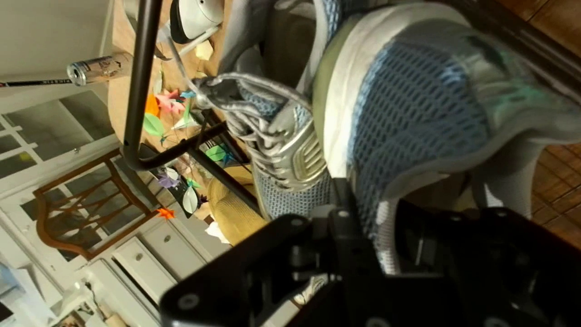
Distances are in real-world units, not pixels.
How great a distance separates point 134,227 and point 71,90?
105.1cm

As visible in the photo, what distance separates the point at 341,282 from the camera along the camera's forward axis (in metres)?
0.08

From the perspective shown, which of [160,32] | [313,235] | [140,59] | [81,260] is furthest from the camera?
[81,260]

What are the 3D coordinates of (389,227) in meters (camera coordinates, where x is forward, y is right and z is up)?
(0.123, 0.036, -0.023)

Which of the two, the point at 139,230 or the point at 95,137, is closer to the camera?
the point at 139,230

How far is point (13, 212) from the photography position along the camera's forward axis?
162.7cm

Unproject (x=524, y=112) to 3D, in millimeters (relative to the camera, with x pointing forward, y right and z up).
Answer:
(107, 74, 17)

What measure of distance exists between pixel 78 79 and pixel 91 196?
1216 mm

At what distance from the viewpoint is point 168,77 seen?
847 mm

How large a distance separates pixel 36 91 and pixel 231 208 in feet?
6.11

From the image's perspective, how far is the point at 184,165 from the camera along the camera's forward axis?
0.95 metres

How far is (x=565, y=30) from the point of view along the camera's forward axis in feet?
1.42

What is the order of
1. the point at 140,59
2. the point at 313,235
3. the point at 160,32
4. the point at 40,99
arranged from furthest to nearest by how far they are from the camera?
the point at 40,99 → the point at 160,32 → the point at 140,59 → the point at 313,235

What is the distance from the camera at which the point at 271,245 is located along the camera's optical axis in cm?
10.6

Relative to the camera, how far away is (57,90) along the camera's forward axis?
206.7cm

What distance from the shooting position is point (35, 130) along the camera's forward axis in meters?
1.92

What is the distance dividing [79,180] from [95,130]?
1.522 feet

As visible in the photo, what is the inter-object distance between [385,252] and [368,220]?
0.01m

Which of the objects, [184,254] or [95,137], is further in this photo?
[95,137]

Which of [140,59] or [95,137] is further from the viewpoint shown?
[95,137]

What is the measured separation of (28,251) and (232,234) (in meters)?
1.43

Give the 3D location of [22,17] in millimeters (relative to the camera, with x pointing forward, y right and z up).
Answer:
(1582, -1283, 697)

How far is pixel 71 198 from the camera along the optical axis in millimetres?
1762
